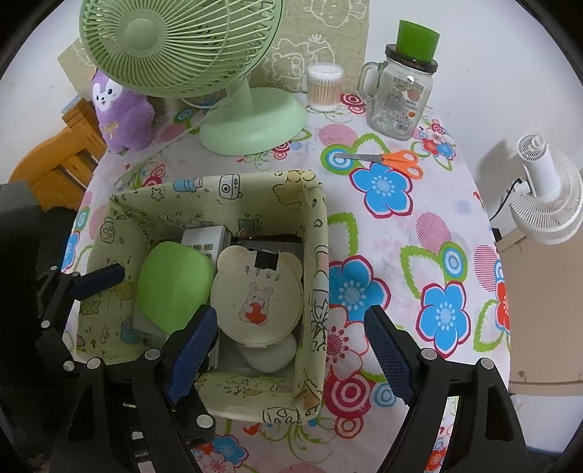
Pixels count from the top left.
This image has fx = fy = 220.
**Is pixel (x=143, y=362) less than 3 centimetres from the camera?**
No.

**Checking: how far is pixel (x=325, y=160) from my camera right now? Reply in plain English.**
Along the camera's viewing axis, pixel (x=325, y=160) is 27.5 centimetres out.

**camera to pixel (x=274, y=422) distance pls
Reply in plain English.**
Pixel (x=274, y=422) sits 9.1 centimetres from the camera.

